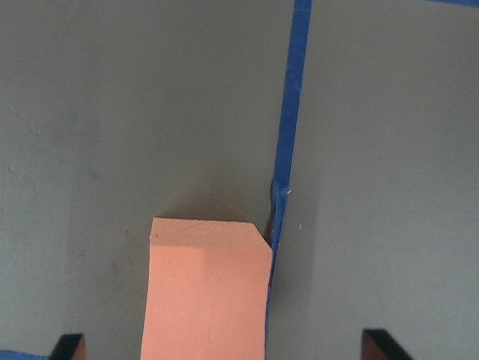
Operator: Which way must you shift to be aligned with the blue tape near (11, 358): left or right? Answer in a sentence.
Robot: Compared with the jaws, the blue tape near (11, 358) is off to the left.
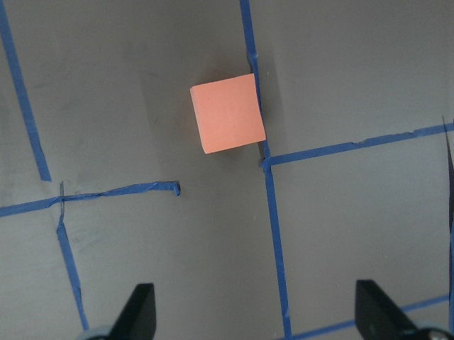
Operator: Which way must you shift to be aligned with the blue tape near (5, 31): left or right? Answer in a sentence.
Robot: Compared with the jaws, the blue tape near (5, 31) is off to the left.
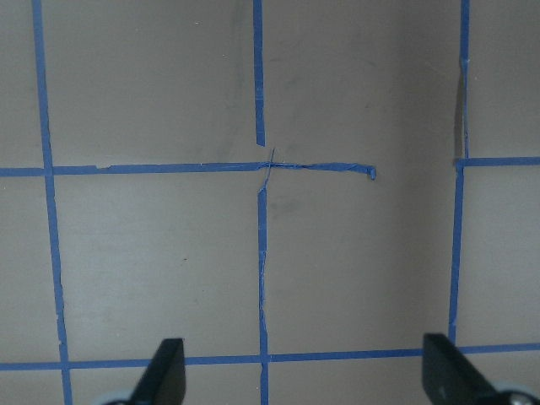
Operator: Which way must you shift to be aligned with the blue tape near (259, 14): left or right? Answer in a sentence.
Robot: Compared with the jaws, the blue tape near (259, 14) is off to the left.
